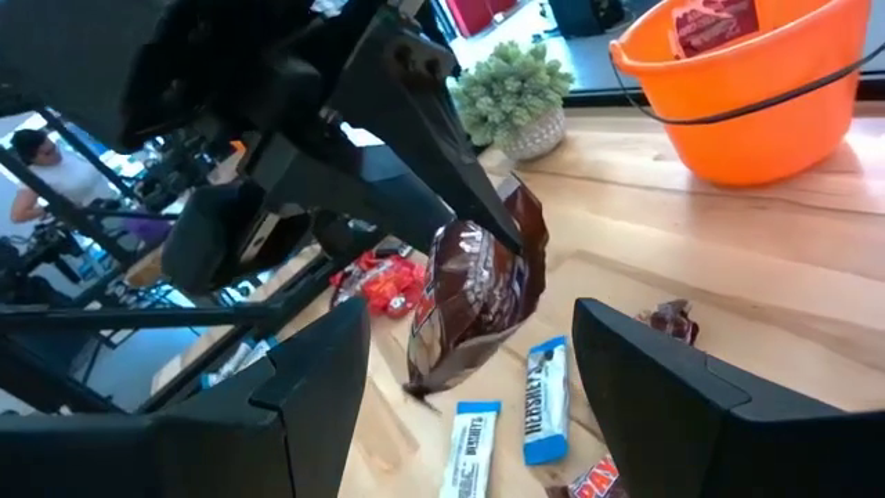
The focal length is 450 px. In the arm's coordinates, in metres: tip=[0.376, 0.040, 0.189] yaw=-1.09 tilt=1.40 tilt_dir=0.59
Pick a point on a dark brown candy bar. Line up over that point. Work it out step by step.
Dark brown candy bar: pixel (484, 289)
Going straight down, the gripper lands at: (484, 322)
Offset right in the image: about 0.001 m
Offset up in the image: about 0.011 m
Image right, in the arm's axes = (cos(yaw), sin(yaw)) = (cos(-1.09), sin(-1.09)) = (0.462, -0.887)
Image up, in the arm's axes = (-sin(yaw), cos(yaw)) = (0.887, 0.462)
Move = offset right * image right + offset up * image up = 0.001 * (0.462, -0.887) + 0.011 * (0.887, 0.462) = (0.010, 0.004) m
Target = tip + move = (0.376, 0.040) + (0.010, 0.004) = (0.386, 0.044) m
Distance to move = sqrt(0.010^2 + 0.004^2) = 0.011 m
Lined up before the move (within 0.02 m)? 0.011 < 0.02, so yes
